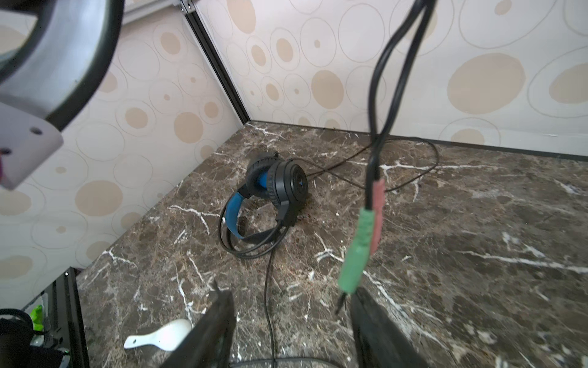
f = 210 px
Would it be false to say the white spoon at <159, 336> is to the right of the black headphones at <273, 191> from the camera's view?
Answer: yes
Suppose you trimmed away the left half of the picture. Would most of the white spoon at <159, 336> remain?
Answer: no
